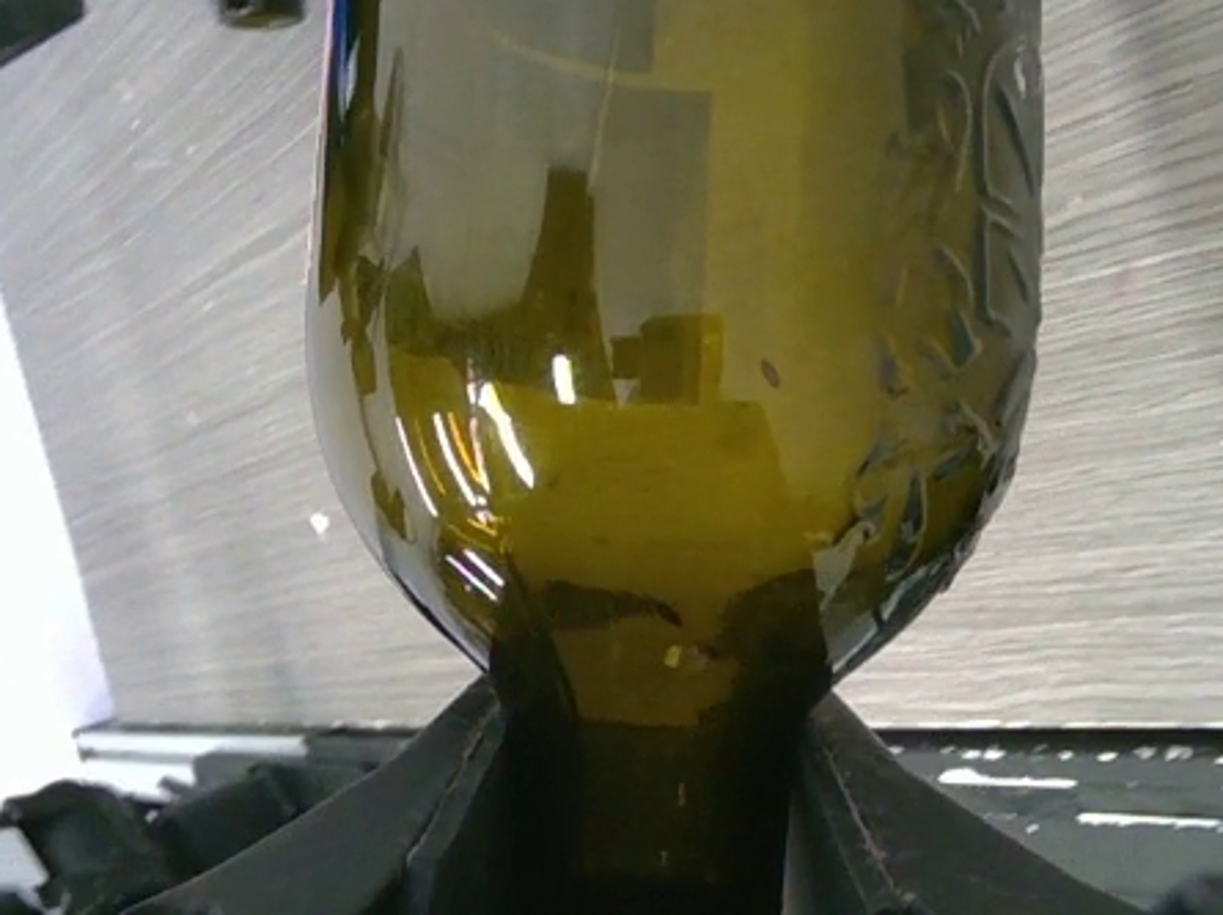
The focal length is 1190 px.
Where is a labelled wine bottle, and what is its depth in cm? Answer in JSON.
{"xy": [682, 226], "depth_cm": 9.7}
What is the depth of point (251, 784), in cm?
63.5
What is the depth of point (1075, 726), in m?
0.32
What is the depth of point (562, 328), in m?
0.10
